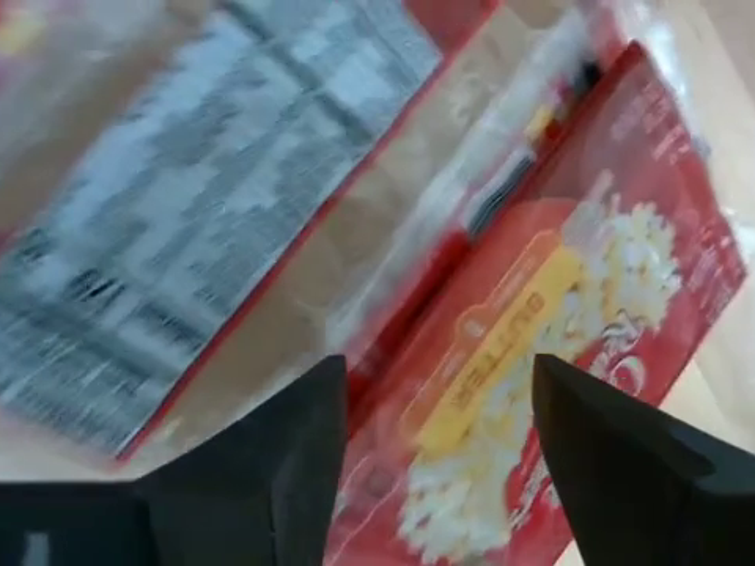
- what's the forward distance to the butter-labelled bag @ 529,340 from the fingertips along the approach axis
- Around 2.7 cm forward.
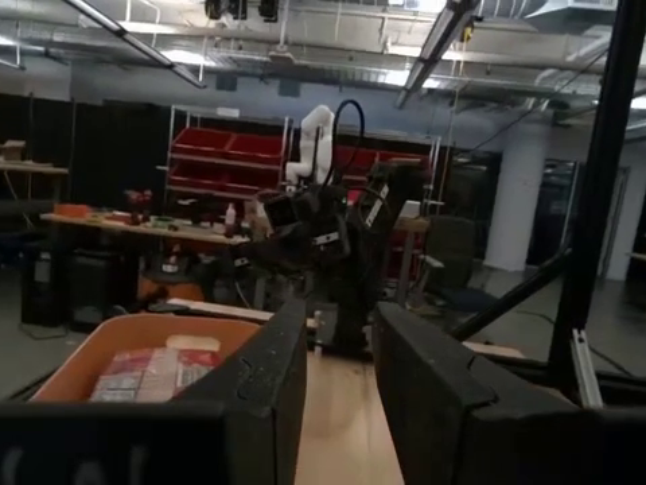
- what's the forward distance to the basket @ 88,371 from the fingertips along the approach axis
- Around 24.2 cm forward.
